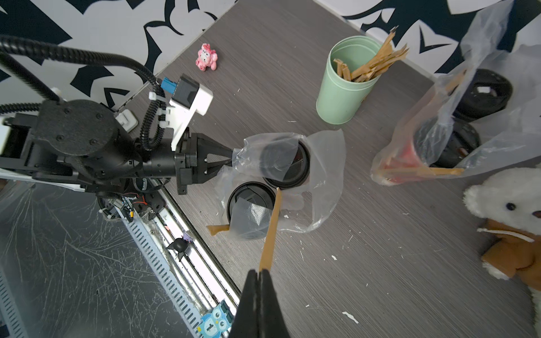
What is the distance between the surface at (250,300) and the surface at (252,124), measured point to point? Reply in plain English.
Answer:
Straight-line distance, the surface at (250,300) to the surface at (252,124): 49.5 cm.
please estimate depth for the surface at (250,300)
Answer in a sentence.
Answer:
Along the camera's viewing axis, the surface at (250,300) is 7.2 cm out.
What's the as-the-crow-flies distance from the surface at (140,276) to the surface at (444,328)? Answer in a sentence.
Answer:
The distance from the surface at (140,276) to the surface at (444,328) is 68.0 cm.
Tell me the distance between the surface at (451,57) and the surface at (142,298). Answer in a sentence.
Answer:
The real-world distance between the surface at (451,57) and the surface at (142,298) is approximately 94.8 cm.
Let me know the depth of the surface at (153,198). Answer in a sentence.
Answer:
The surface at (153,198) has a depth from the camera of 51.9 cm.
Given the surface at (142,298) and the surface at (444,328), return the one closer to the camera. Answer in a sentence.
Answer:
Between the surface at (142,298) and the surface at (444,328), the one closer to the camera is the surface at (444,328).
